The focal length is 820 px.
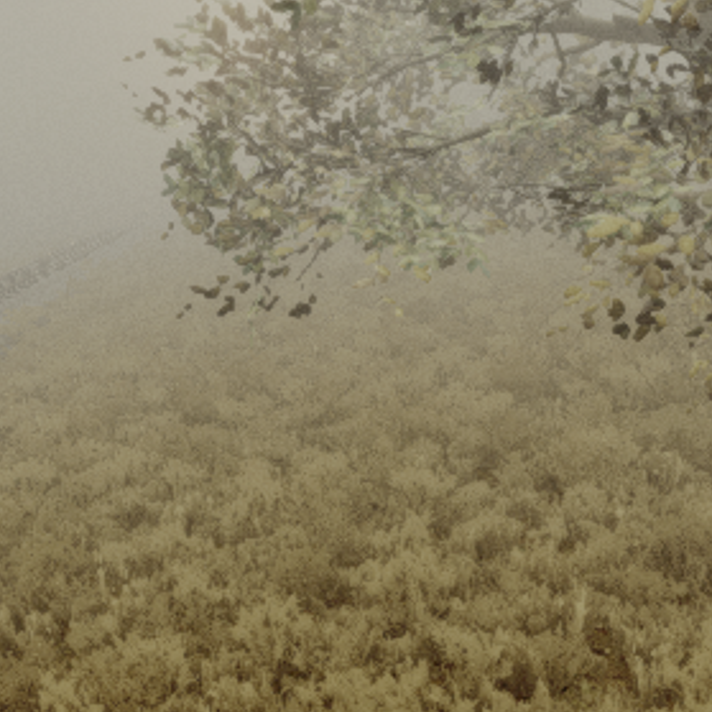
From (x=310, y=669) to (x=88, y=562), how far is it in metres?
2.77

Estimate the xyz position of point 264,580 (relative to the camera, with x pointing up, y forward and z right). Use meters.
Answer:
(-1.96, 7.07, -0.84)

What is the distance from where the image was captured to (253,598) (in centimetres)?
668

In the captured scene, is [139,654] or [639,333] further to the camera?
[639,333]

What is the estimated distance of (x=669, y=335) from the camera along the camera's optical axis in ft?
40.9

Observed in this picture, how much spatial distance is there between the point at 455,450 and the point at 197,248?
24843 millimetres

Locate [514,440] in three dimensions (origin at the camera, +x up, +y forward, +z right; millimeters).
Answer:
(-911, 9146, 1611)

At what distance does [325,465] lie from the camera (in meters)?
9.02

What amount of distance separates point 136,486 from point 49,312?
14369mm

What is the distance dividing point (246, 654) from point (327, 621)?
0.76 meters

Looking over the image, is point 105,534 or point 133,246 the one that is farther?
point 133,246

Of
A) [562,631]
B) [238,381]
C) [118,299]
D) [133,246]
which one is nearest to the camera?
[562,631]

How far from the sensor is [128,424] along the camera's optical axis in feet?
37.6

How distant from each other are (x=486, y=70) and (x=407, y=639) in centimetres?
468

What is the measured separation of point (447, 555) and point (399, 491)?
2252mm

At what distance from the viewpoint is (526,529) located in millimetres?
8032

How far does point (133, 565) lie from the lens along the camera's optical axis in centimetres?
759

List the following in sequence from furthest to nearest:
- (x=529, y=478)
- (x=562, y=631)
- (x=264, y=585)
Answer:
1. (x=529, y=478)
2. (x=264, y=585)
3. (x=562, y=631)

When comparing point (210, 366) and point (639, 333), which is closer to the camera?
point (639, 333)

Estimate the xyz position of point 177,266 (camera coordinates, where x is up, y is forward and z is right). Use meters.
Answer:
(3.02, 27.13, -6.20)

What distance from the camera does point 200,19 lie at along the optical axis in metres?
8.80

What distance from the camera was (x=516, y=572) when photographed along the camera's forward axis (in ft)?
21.1

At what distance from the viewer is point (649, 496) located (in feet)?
25.4
